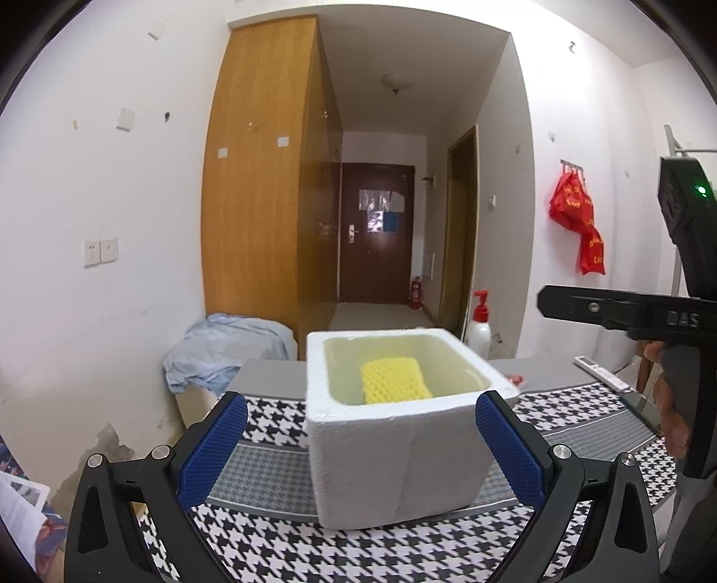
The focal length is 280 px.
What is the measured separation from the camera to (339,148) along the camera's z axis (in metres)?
3.19

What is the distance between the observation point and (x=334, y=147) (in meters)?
2.58

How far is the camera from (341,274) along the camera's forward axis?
157.35 inches

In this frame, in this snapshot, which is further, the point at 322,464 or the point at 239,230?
the point at 239,230

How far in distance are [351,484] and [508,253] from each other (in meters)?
1.74

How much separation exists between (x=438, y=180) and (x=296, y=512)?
11.350 feet

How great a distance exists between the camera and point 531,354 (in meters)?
1.44

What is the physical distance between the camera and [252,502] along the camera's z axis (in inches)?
9.66

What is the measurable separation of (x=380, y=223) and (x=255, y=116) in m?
2.77

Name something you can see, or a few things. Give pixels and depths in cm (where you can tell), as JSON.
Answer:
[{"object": "yellow foam net", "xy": [393, 378]}, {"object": "white foam box", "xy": [393, 466], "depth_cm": 19.1}]

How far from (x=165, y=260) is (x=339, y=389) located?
1.20 meters

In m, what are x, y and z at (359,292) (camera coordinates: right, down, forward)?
(-0.023, -0.285, 4.066)

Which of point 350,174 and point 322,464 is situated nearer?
point 322,464

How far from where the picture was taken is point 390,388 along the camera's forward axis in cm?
28.0

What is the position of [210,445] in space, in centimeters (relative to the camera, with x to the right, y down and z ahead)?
(-5.3, 4.7, 7.8)

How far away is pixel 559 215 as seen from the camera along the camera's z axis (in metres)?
1.16

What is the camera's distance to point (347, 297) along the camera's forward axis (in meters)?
4.08

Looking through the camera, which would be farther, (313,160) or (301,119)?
(313,160)
